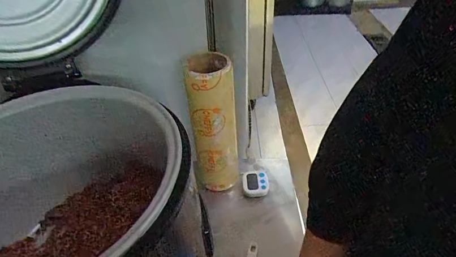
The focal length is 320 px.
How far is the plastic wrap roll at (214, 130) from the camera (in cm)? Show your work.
Edges: (207, 51), (216, 191)
Real span ≈ 29.7 cm
Span in pixels = sqrt((216 - 207)^2 + (191 - 51)^2) = 140 px
Depth = focal length * real span / span in pixels = 320 * 29.7 / 140 = 67.9 cm
